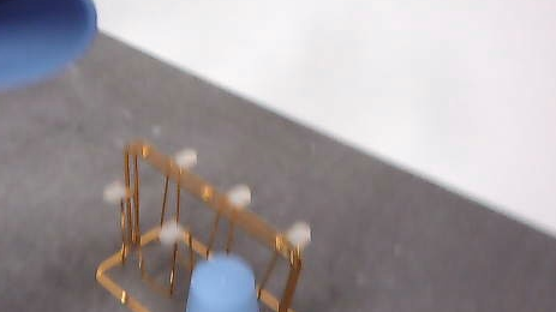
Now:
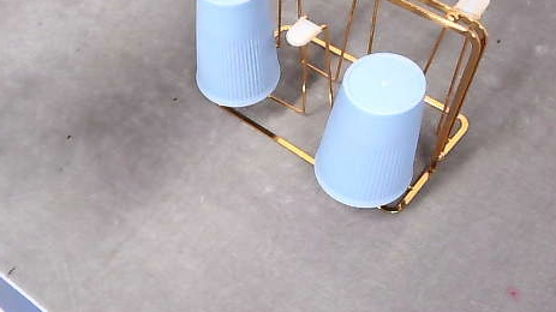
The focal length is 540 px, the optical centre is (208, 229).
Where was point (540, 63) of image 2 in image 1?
[361, 289]
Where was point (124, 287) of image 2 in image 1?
out of view
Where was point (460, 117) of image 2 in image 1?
out of view
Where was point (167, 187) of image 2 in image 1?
out of view
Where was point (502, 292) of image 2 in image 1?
out of view
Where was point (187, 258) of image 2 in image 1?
out of view
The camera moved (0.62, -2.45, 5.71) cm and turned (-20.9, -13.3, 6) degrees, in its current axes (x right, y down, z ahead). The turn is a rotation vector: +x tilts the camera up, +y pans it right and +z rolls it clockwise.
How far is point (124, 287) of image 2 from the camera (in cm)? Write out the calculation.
Same point in image 1: out of view, so can't triangulate
Estimated depth ≈ 49.8 cm
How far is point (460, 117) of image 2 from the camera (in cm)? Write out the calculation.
Same point in image 1: out of view, so can't triangulate
Estimated depth ≈ 51.8 cm
